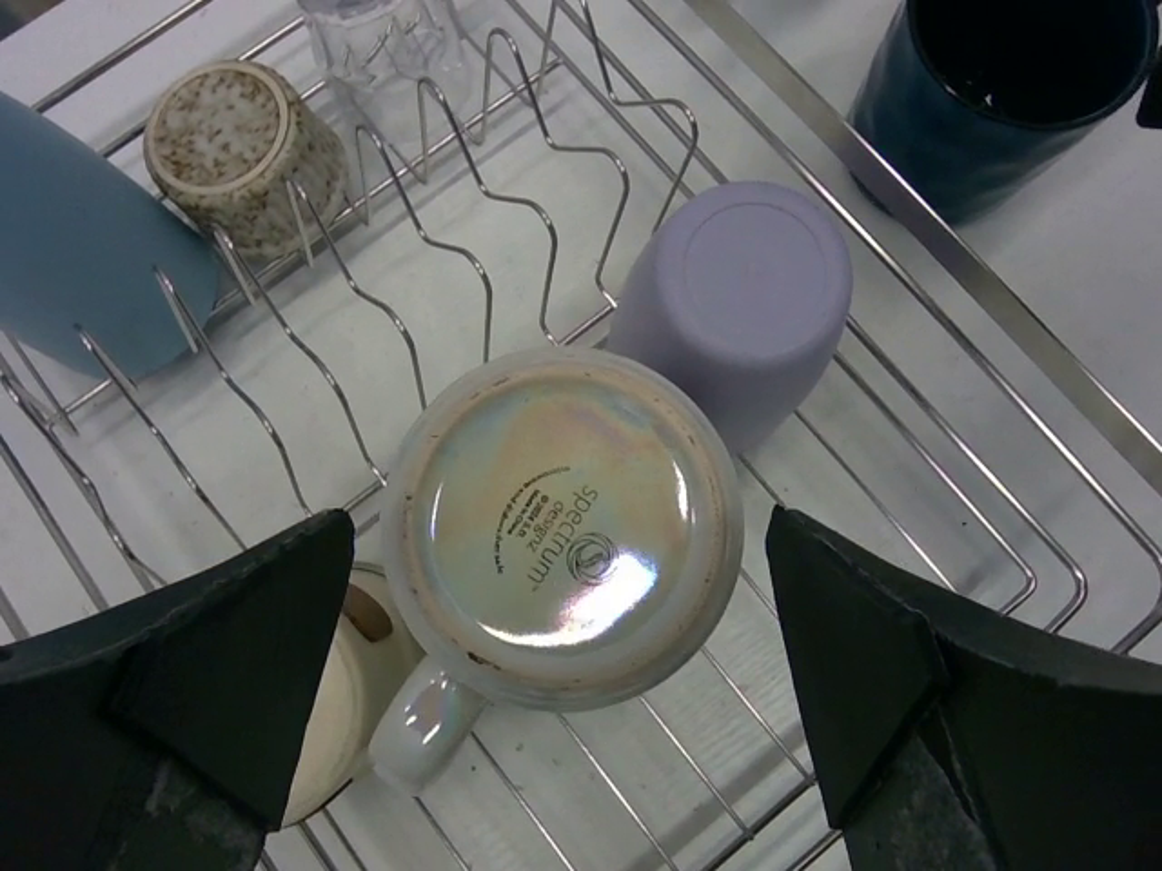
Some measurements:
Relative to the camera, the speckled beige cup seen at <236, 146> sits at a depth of 27.3 cm.
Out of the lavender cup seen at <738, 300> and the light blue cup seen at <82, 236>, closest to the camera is the lavender cup.
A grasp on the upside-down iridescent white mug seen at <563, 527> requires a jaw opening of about 8.3 cm.
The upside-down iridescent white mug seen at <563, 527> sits 16.6 cm from the camera.
